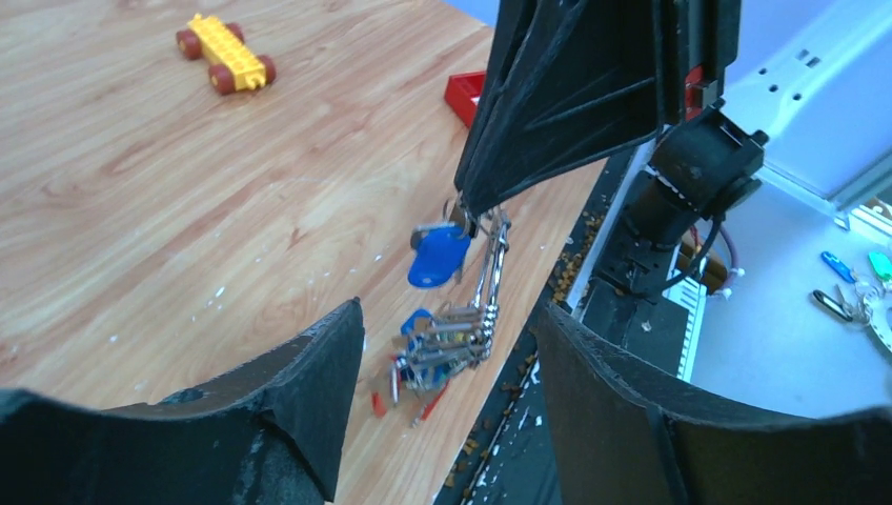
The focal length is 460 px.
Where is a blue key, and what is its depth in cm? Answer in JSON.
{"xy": [441, 251], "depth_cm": 19.8}
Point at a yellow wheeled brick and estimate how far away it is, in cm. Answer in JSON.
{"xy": [240, 71], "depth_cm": 44.7}
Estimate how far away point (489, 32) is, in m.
0.692
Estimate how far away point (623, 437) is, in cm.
7.1
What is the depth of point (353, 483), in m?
0.287
